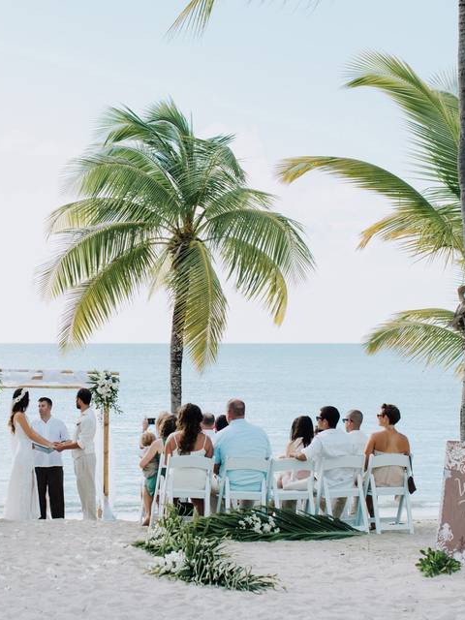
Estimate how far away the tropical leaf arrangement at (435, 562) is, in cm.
719.9
